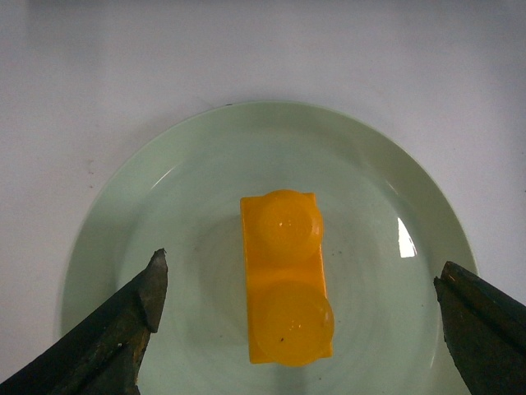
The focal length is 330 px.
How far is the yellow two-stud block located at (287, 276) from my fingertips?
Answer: 0.5 cm
